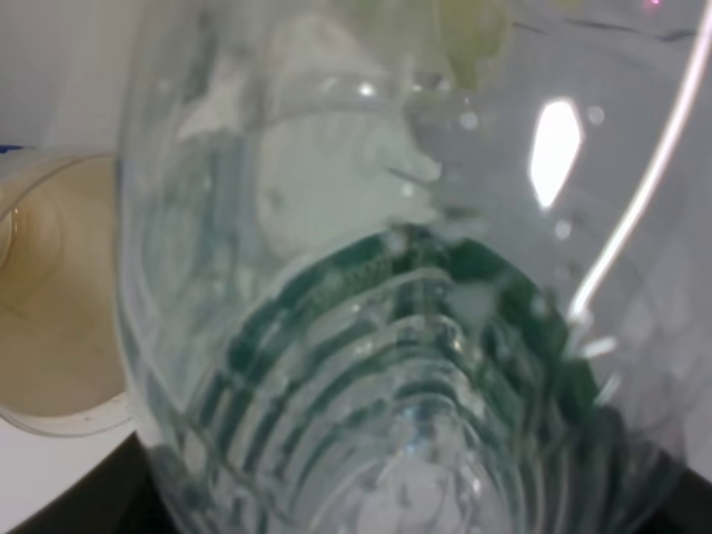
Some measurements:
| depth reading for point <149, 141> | 26.6 centimetres |
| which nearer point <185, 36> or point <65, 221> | point <65, 221> |
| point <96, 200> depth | 23.4 centimetres |
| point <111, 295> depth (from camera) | 23.6 centimetres |
